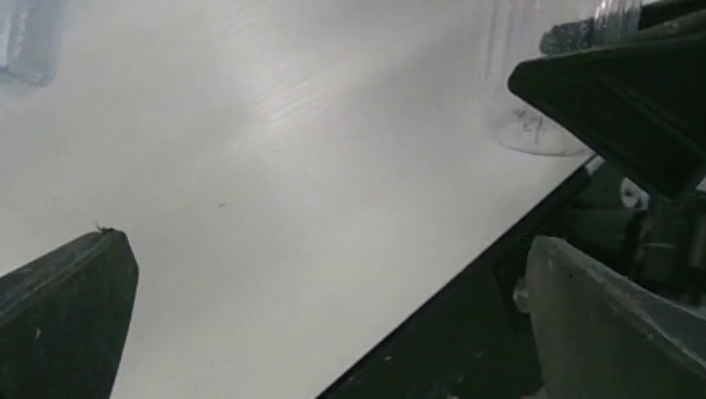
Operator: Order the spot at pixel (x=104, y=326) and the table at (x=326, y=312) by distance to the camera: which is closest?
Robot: spot at pixel (x=104, y=326)
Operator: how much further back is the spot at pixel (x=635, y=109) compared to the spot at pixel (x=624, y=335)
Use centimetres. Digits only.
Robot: 17.9
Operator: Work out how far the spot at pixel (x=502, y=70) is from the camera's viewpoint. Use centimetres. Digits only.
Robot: 30.6
